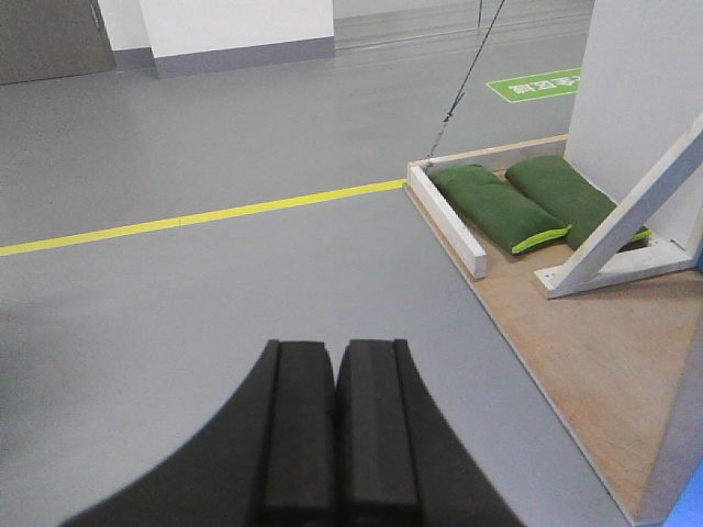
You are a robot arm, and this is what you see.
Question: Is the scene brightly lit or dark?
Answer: The scene is brightly and fairly evenly lit.

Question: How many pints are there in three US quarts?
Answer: There are six US pints in three US quarts.

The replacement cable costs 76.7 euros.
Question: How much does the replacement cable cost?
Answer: The replacement cable costs 76.7 euros.

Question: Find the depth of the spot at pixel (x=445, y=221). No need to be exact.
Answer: 1.6 m

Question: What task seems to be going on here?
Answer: No clear task under way

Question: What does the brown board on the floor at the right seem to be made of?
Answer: Wood or plywood

